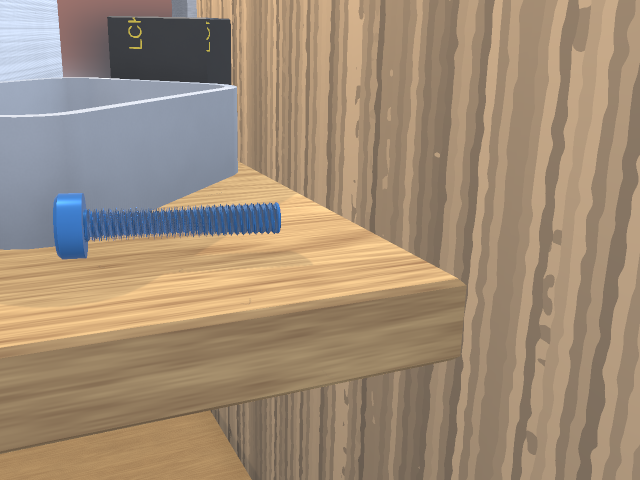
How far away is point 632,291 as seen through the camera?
0.393 m

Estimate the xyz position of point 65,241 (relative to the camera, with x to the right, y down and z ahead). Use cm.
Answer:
(-8.5, 0.1, 23.2)

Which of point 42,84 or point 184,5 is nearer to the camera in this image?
point 42,84

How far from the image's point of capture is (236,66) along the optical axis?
0.966 metres

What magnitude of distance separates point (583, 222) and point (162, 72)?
0.268 m

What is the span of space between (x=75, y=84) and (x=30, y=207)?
19.7 cm

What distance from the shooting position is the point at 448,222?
0.547m

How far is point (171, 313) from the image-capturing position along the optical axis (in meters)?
0.200

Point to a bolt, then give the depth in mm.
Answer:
[212,220], 249 mm

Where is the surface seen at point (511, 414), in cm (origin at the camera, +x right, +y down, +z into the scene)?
(13.7, 12.5, 50.1)

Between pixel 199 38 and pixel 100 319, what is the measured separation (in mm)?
250

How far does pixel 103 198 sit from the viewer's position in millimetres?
275

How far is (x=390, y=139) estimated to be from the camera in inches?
24.17

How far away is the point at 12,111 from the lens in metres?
0.385

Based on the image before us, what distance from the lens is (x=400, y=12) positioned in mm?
579

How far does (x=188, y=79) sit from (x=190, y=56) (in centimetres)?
1.3

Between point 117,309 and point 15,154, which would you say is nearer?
point 117,309

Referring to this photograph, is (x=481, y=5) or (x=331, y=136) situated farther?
(x=331, y=136)
